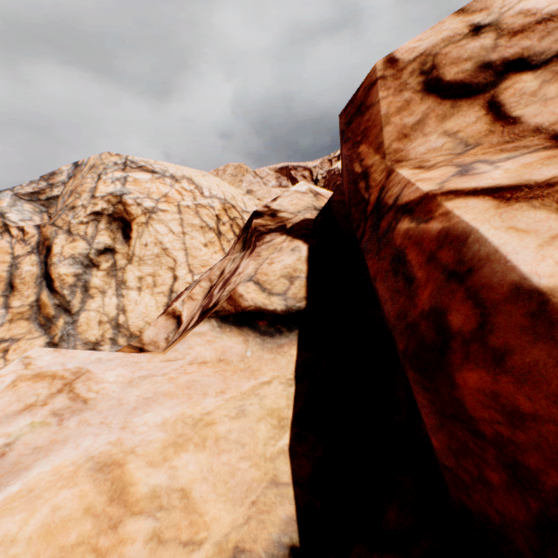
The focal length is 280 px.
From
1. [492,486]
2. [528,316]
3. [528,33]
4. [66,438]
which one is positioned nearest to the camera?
[528,316]

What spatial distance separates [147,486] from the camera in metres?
2.64

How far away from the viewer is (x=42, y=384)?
3650mm

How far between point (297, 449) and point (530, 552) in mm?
2103

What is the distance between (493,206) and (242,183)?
75896mm

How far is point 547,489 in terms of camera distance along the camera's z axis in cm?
137

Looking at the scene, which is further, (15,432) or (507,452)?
(15,432)

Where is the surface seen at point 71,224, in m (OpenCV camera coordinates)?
(-10.05, -2.64, 13.54)

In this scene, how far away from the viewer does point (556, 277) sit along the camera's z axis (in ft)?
4.64

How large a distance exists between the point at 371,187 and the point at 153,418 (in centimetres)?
412

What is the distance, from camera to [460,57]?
3.62 meters

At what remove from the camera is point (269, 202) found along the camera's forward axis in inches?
293

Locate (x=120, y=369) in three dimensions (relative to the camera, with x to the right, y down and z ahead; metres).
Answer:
(-2.26, 1.29, 3.99)

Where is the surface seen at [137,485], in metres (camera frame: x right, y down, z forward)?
(-1.33, 1.94, 2.62)

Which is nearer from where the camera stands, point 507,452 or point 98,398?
point 507,452

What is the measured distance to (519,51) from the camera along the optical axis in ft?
10.6

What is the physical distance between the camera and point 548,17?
3180 mm

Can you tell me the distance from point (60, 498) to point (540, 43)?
665 cm

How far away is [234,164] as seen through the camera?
74.8 metres

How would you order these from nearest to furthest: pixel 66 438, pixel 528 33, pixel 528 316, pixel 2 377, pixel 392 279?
pixel 528 316 < pixel 392 279 < pixel 66 438 < pixel 528 33 < pixel 2 377

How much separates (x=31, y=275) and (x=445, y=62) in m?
16.8

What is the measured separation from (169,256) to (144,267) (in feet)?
4.24

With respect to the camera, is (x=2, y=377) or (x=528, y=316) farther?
(x=2, y=377)
